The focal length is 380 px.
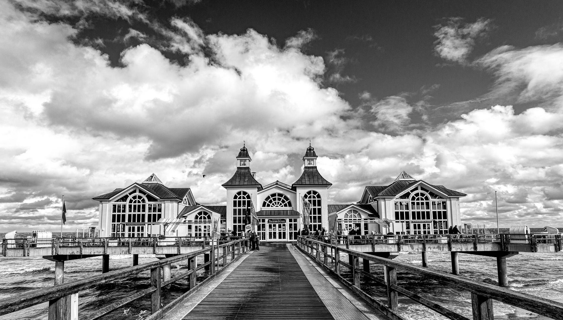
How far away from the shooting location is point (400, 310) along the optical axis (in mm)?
15523

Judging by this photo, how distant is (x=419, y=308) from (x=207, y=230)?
30577 millimetres

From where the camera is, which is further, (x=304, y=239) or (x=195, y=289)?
(x=304, y=239)

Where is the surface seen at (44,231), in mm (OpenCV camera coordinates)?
(-19970, 6032, 31719)

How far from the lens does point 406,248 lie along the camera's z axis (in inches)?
1051

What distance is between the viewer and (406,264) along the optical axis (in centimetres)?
596

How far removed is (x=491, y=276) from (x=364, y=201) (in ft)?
70.2

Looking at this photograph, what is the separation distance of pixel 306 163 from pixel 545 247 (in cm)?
2571

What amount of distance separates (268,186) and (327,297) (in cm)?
3542

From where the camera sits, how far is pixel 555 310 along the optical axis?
270 centimetres

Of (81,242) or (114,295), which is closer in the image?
(114,295)

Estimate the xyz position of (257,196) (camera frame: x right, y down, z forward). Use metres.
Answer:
(-2.82, 4.18, 43.38)

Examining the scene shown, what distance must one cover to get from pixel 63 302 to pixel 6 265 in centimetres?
5916

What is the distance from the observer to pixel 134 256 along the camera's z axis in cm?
3112

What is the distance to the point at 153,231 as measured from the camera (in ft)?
136

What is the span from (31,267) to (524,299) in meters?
54.7

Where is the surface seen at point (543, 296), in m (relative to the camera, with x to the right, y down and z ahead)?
(14.60, 7.59, 20.98)

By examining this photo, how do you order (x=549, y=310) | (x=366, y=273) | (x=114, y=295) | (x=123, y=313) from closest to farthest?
(x=549, y=310) → (x=366, y=273) → (x=123, y=313) → (x=114, y=295)

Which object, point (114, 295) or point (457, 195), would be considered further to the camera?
point (457, 195)

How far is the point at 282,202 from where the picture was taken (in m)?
43.7

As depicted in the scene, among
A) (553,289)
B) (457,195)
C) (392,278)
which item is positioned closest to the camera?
(392,278)

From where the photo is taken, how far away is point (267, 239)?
41.6m

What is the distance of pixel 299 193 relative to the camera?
43.1 metres
